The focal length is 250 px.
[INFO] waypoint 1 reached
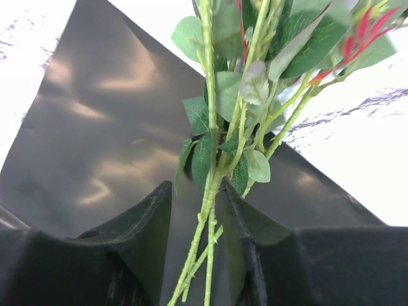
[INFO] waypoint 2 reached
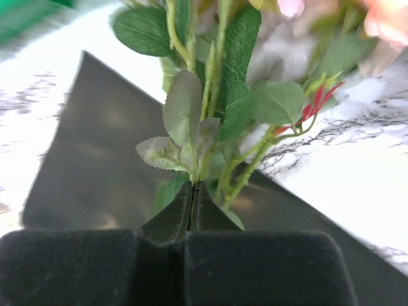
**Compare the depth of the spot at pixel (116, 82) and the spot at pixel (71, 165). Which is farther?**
The spot at pixel (71, 165)

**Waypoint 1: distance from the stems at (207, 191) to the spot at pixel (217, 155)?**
Approx. 3.0cm

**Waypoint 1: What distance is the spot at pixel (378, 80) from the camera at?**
Approx. 16.7cm

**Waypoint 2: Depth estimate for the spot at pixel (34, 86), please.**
Approx. 27.0cm

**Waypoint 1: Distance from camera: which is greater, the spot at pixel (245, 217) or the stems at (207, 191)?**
The stems at (207, 191)

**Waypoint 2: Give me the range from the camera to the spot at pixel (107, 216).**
Approx. 29.1cm

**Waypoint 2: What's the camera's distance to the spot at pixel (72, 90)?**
Approx. 25.7cm

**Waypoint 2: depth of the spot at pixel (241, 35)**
Approx. 14.1cm

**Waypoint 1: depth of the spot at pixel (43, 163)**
Approx. 26.2cm

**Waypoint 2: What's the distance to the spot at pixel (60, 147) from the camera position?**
Approx. 28.3cm

